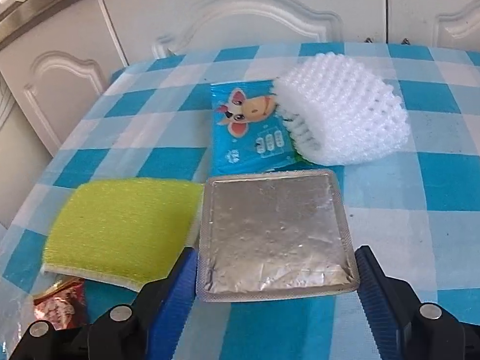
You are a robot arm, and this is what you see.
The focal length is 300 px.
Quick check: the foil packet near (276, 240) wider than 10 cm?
No.

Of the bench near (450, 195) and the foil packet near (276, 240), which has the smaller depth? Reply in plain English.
Between the bench near (450, 195) and the foil packet near (276, 240), the one more in the foreground is the foil packet.

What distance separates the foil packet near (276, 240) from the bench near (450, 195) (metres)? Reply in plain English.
In the real scene, the foil packet near (276, 240) and the bench near (450, 195) are separated by 0.137 m, point to point.

